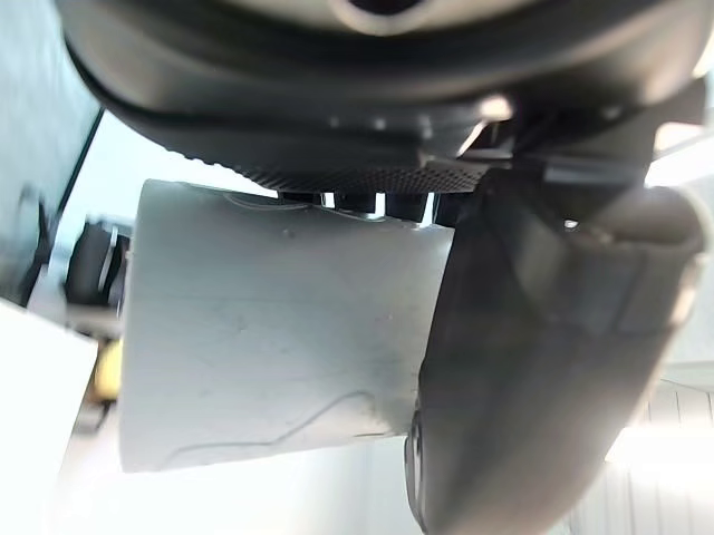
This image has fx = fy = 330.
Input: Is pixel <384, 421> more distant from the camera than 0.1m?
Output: no
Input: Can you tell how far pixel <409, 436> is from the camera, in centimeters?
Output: Its depth is about 8.3cm.
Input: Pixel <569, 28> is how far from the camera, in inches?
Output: I'd say 1.4in.
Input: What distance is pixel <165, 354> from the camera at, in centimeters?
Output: Looks like 6.6cm.
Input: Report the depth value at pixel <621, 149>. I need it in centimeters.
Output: About 4.4cm from the camera.
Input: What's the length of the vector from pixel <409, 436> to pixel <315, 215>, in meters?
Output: They're about 0.059m apart.
